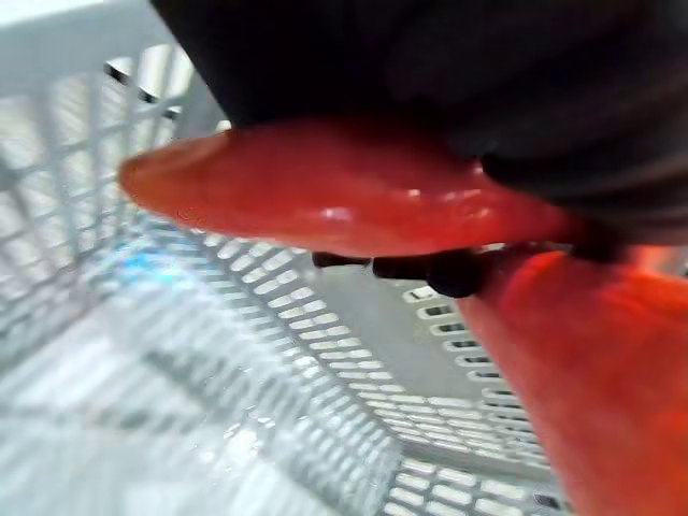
Report the depth value at the surface at (456, 470). Reply in plain English.
Around 0.271 m.
The surface at (219, 76) is how far from the camera? Reply in plain English.
It's about 0.070 m away.
Depth of the surface at (484, 160) from the viewer? Reply in plain English.
The surface at (484, 160) sits about 0.065 m away.
What's the range from the camera to the surface at (116, 404)? Reply in plain English.
0.221 m, roughly.
How far away does the surface at (339, 442) sit from the point where this was shot? Reply in plain English.
It's 0.296 m away.
Tell me if the surface at (410, 440) is nearer to the camera than 0.41 m.
Yes
